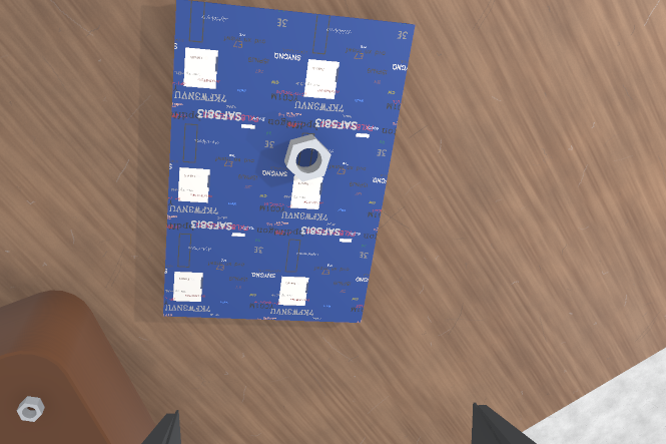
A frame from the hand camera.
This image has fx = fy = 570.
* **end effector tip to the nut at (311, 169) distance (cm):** 24
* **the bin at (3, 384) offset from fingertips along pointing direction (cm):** 26
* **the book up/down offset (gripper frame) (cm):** 3 up
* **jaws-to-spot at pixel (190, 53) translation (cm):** 7 to the left / 11 up / 22 forward
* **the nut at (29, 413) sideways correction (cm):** 20 to the left
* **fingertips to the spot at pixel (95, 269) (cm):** 29
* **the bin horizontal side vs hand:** left
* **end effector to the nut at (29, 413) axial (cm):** 26
